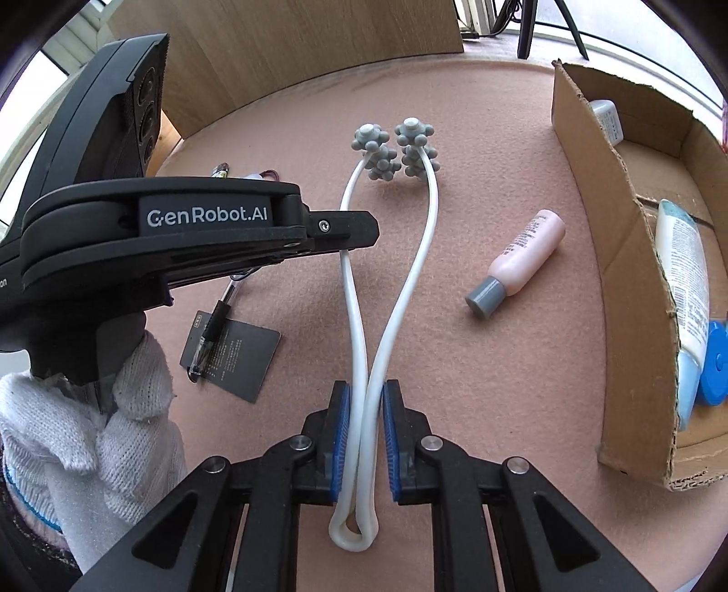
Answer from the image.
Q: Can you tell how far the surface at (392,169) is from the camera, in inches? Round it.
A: 7in.
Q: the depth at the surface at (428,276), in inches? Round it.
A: 6in, roughly.
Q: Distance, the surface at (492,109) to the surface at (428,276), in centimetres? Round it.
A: Roughly 18cm.
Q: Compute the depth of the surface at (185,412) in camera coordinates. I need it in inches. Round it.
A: The depth is 7in.
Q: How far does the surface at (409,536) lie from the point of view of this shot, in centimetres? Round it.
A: 11cm, roughly.
